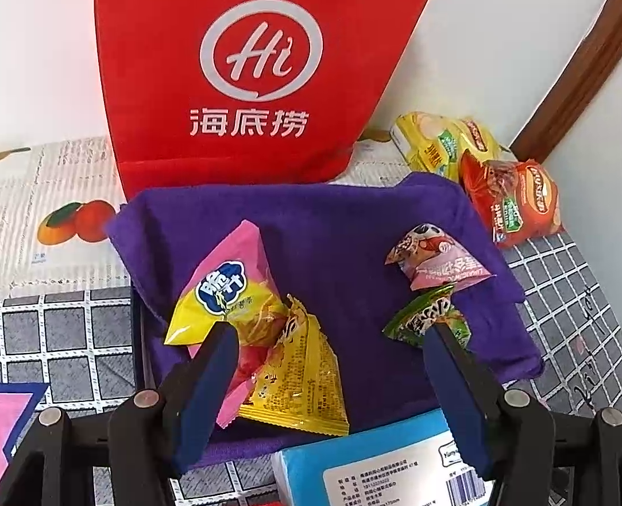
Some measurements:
Prompt: Which sits further from the lens, the purple cloth at (337, 230) or the pink-and-yellow packet at (228, 293)?
Response: the purple cloth

Prompt: How much distance separates the camera from the yellow packet at (303, 374)?
Response: 202mm

Prompt: Of the two, the red paper bag at (246, 40) and the surface at (462, 156), which is closest to the camera?
Response: the red paper bag at (246, 40)

Prompt: Is the gap between the camera and the blue tissue pack at (383, 500) smaller than 98mm?
Response: nope

